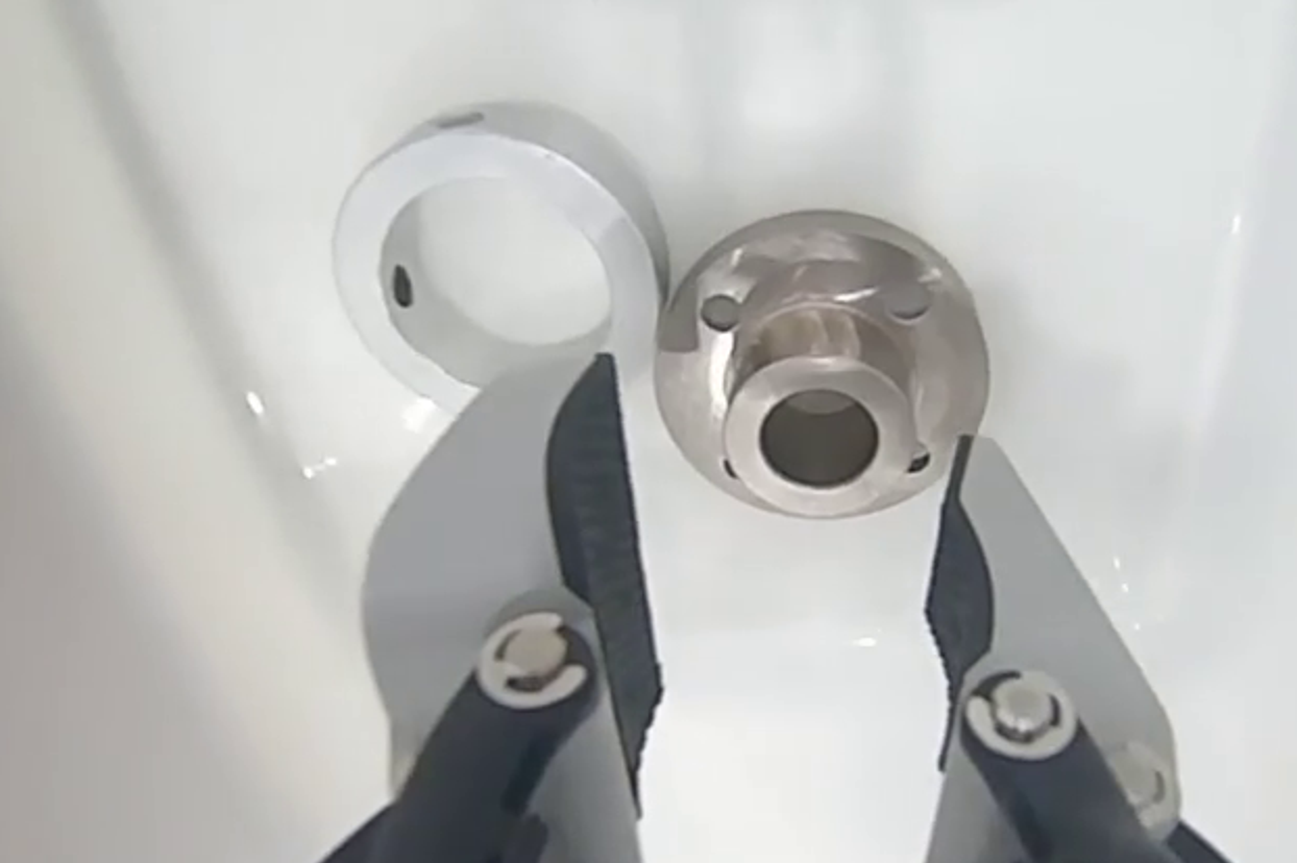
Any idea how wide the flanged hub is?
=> approximately 0.054m
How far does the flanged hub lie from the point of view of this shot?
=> approximately 0.150m
